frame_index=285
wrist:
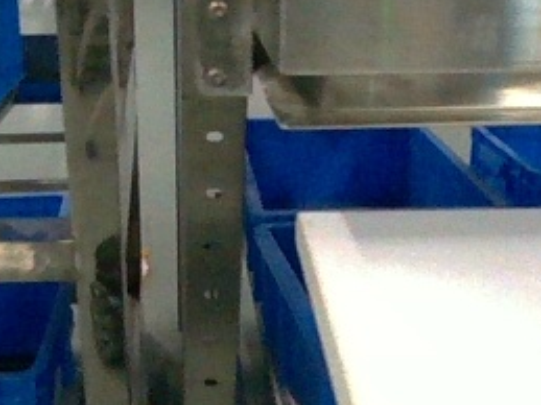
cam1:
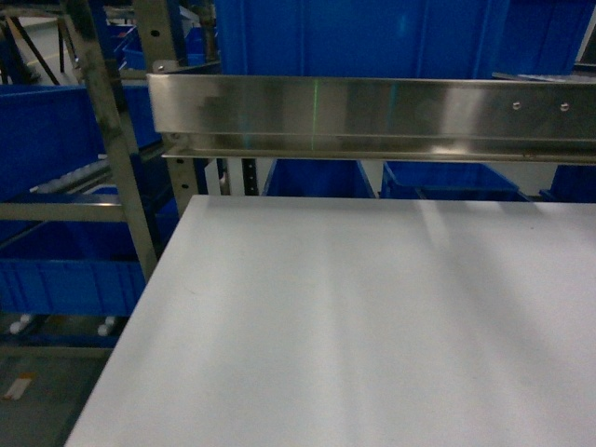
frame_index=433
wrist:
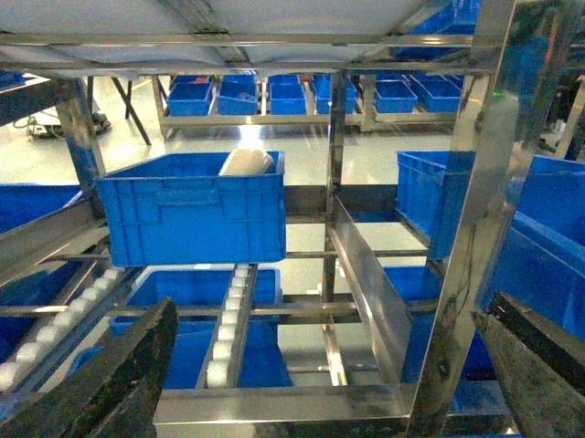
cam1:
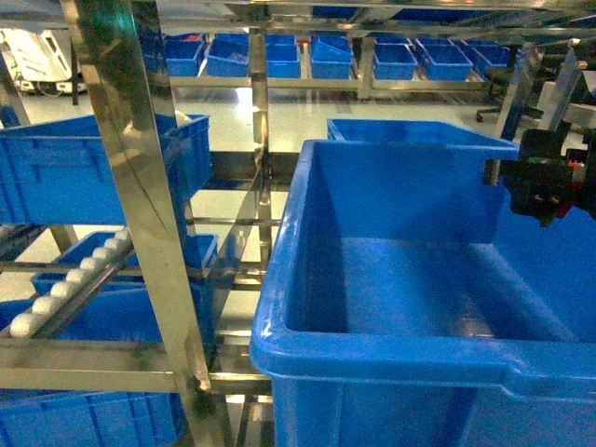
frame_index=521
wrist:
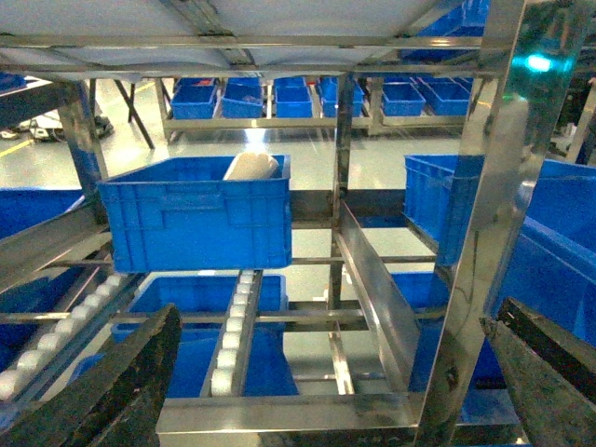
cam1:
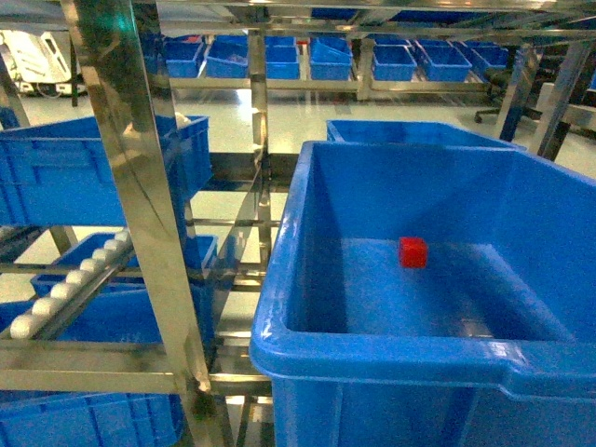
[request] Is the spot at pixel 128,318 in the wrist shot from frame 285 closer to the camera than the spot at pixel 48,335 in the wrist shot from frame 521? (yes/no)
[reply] No
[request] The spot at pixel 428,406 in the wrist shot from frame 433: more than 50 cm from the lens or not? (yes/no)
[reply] No
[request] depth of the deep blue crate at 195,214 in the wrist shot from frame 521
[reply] 62.7 cm
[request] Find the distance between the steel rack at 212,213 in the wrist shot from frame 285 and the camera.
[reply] 68.0 cm
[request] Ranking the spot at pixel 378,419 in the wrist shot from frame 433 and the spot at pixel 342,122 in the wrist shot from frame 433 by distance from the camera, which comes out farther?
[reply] The spot at pixel 342,122 in the wrist shot from frame 433
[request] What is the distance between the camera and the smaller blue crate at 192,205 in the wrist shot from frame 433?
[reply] 62.3 cm
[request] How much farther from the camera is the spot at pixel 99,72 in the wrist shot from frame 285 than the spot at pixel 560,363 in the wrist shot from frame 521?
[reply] 50.5 cm
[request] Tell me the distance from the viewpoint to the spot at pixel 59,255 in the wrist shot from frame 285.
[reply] 65.2 cm
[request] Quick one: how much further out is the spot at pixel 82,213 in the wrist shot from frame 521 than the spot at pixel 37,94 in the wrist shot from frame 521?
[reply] 14.0 cm
